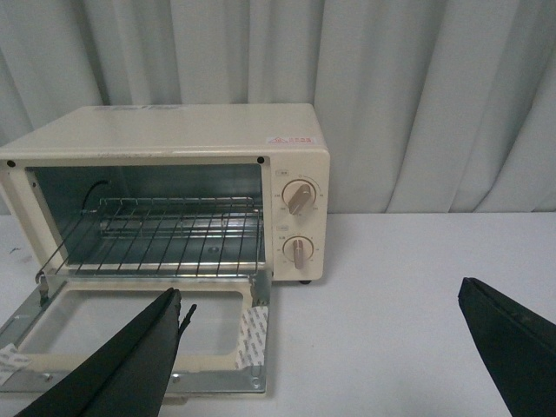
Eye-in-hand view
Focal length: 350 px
Estimate how far pixel (76,321) lies from pixel (402,319) in the physical scene.
The Euclidean distance from pixel (402,319) to pixel (76,321) measures 15.7 inches.
Which one's further back, pixel (402,319) or pixel (445,146)?
Comparing how far pixel (402,319) and pixel (445,146) are from the camera, the farther is pixel (445,146).
Determine whether pixel (368,102) is located at a distance greater than 10 inches from the camera.
yes
Which is closer: pixel (76,321), pixel (356,129)?
Between pixel (76,321) and pixel (356,129), the one that comes first in depth is pixel (76,321).
Which one is less deep in the scene, pixel (420,127) or pixel (532,197)?
Of pixel (420,127) and pixel (532,197), the lower depth value goes to pixel (420,127).
